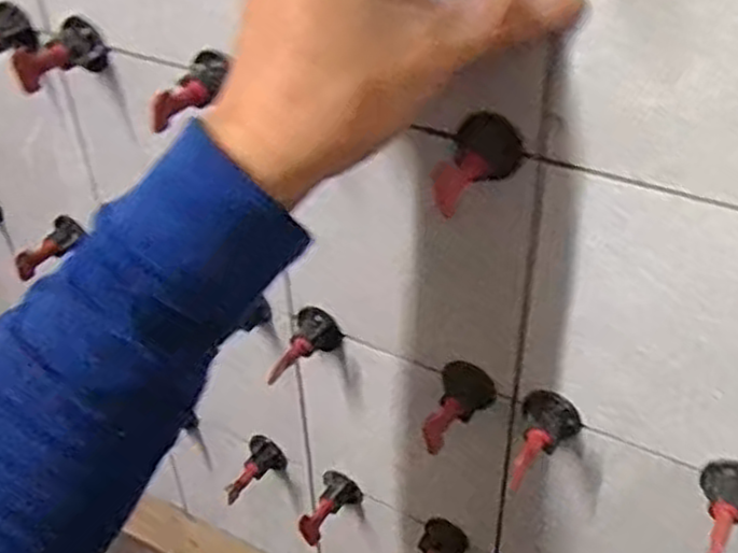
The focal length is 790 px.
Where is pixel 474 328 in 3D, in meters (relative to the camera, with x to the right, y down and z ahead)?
(0.057, 0.028, 0.424)

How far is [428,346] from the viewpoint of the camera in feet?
1.453

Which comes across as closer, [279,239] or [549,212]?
[279,239]

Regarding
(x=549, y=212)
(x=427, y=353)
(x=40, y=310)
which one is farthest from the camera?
(x=427, y=353)

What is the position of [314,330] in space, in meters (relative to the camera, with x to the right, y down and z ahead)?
(-0.033, 0.033, 0.484)

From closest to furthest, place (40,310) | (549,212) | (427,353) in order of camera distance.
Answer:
1. (40,310)
2. (549,212)
3. (427,353)

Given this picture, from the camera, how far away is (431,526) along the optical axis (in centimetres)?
54.3

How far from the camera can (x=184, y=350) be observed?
299 millimetres

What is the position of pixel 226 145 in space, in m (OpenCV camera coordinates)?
(-0.047, -0.043, 0.267)

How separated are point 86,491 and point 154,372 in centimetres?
5.2

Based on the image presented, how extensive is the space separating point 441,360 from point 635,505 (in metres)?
0.132

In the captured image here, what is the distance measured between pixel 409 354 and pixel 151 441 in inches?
7.10

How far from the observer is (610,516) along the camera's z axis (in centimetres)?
44.1

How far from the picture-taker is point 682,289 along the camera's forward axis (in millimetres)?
341

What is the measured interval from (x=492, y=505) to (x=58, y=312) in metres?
0.317

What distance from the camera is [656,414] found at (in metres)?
0.390

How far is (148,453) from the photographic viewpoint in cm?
31.1

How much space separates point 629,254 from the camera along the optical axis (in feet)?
1.131

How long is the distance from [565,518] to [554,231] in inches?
7.63

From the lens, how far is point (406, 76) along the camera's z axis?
274 mm

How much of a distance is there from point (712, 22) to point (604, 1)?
0.128 feet

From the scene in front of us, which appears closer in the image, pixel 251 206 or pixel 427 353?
pixel 251 206
